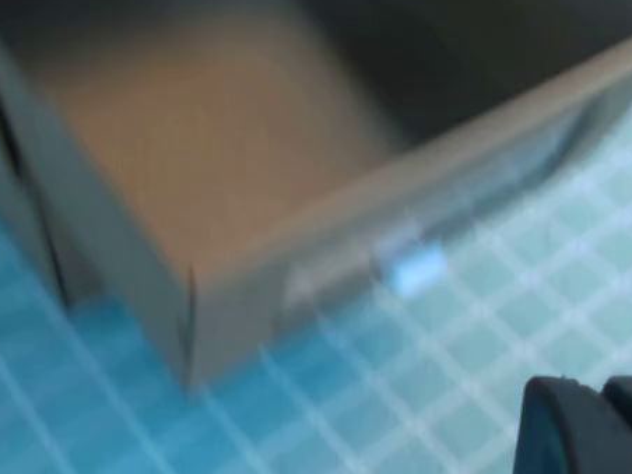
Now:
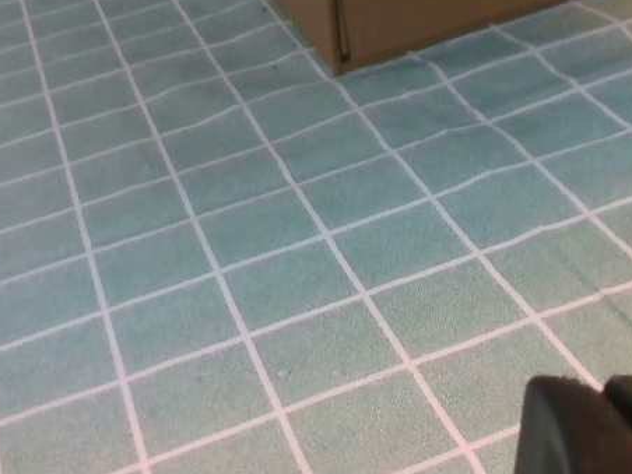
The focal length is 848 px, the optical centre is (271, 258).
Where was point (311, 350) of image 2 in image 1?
out of view
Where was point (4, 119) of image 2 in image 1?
out of view
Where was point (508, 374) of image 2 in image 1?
out of view
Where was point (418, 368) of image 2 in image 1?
out of view
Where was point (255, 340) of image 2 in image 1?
out of view
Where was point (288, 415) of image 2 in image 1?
out of view
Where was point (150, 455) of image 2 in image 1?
out of view
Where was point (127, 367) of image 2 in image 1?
out of view
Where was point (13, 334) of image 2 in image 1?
out of view
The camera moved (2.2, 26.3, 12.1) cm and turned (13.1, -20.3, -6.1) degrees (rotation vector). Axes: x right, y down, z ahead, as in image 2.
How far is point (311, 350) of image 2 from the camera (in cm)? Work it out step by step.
In image 1: out of view, so can't triangulate
Estimated depth ≈ 30.5 cm
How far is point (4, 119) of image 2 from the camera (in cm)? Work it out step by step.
In image 1: out of view, so can't triangulate
Estimated depth ≈ 48.2 cm
